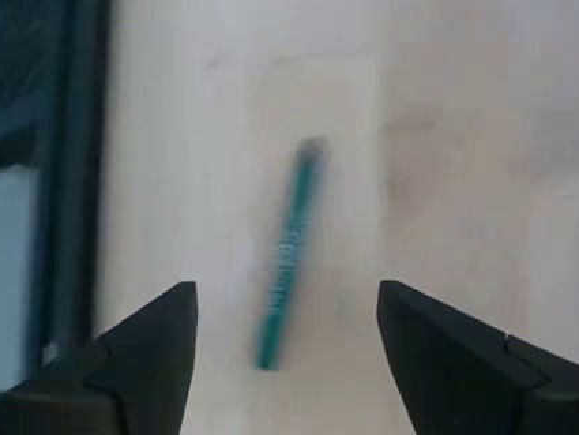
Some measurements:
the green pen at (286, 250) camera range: 7 in
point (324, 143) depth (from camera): 7 in
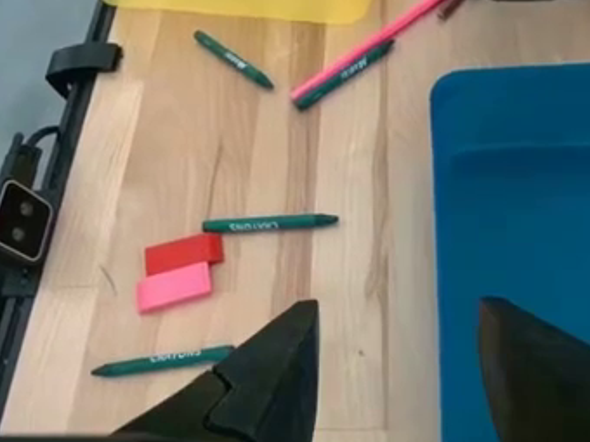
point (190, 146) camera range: 16 in
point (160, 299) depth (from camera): 14 in
